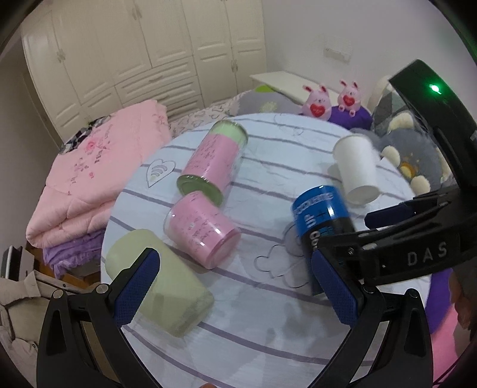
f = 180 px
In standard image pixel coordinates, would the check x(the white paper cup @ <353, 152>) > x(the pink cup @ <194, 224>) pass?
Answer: Yes.
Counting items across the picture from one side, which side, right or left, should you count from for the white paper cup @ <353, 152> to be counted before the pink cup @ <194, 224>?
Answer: Right.
